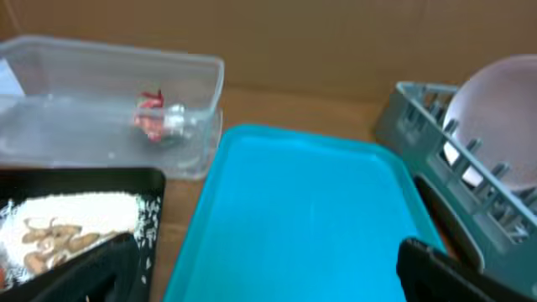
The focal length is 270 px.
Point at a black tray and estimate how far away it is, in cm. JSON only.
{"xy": [25, 184], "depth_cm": 30.4}
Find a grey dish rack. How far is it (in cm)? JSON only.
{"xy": [485, 212], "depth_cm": 31.7}
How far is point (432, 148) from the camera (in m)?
0.40
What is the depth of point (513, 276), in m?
0.28
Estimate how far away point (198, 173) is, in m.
0.38
